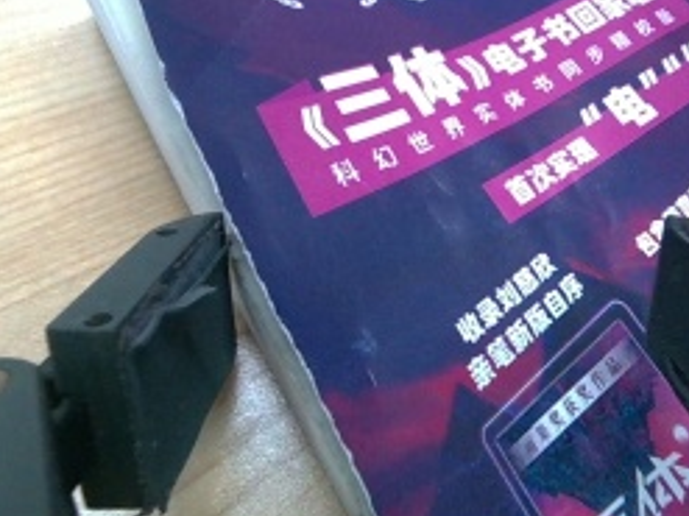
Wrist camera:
Report the depth value at the surface at (422, 241). Tell me briefly.
Answer:
It's about 10.8 centimetres away.
Depth comparison between the surface at (112, 294) and the surface at (291, 165): which is farther? Tell me briefly.
Answer:
The surface at (291, 165), I'd say.
What is the distance between the camera and the surface at (570, 327)? Tell me briefly.
Answer:
The surface at (570, 327) sits about 10.6 centimetres away.
Tell me the distance from the viewpoint to the surface at (207, 324). Tell me briefly.
Answer:
The camera is 8.7 centimetres from the surface at (207, 324).
Is the surface at (37, 361) more than 20 centimetres from where the picture was taken? Return a boolean.
Answer:
false
Estimate the camera's range to the surface at (514, 372). Tell me briefly.
Answer:
Around 10.0 centimetres.
What's the 3D distance the surface at (37, 361) to the surface at (291, 165)? Tell me briefly.
Answer:
Straight line: 5.4 centimetres.
